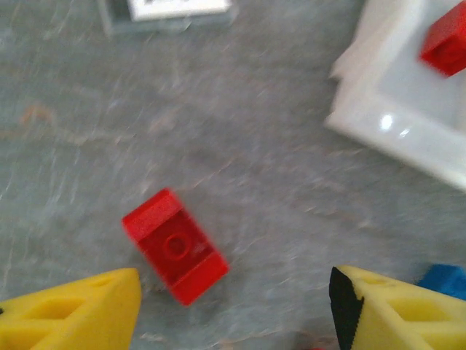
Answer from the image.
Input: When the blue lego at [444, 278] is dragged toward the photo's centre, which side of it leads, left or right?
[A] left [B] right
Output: A
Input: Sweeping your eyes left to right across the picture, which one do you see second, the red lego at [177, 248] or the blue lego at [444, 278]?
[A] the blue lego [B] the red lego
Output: A
